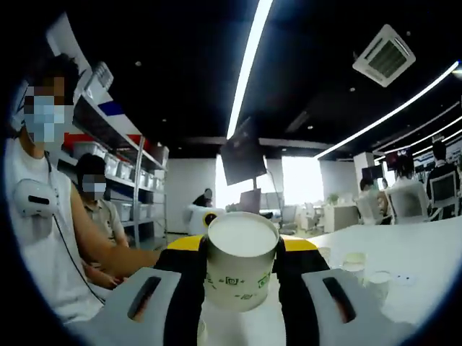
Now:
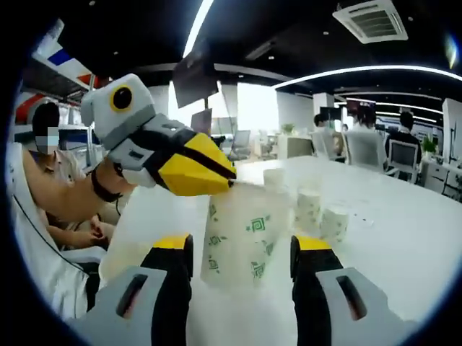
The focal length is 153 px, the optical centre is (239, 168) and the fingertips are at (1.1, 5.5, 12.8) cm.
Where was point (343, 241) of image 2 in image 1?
[384, 305]
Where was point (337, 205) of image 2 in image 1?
[380, 272]
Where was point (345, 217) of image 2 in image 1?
[386, 284]
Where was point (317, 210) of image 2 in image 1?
[360, 283]
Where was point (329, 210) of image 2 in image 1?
[371, 282]
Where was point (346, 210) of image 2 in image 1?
[387, 277]
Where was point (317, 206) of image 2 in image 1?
[361, 278]
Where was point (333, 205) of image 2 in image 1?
[376, 273]
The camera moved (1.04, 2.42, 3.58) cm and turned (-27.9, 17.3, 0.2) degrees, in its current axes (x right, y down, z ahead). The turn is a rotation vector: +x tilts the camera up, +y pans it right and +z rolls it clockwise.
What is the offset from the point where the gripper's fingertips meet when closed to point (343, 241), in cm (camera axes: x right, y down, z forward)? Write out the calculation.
In image 1: (384, 305)
Lens distortion: too large to triangulate
Estimated depth ≈ 24.2 cm
Right of the camera ≈ 22.2 cm
Down from the camera ≈ 15.5 cm
From the fingertips = (right, down, depth) - fingertips = (22.2, 15.5, 24.2) - (1.1, 5.5, 12.8) = (21.1, 10.0, 11.4) cm
Between the fingers? no
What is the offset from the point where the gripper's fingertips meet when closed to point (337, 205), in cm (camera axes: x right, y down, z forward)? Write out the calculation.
In image 1: (380, 272)
Lens distortion: too large to triangulate
Estimated depth ≈ 24.5 cm
Right of the camera ≈ 18.9 cm
Down from the camera ≈ 7.2 cm
From the fingertips = (right, down, depth) - fingertips = (18.9, 7.2, 24.5) - (1.1, 5.5, 12.8) = (17.8, 1.7, 11.7) cm
Between the fingers? no
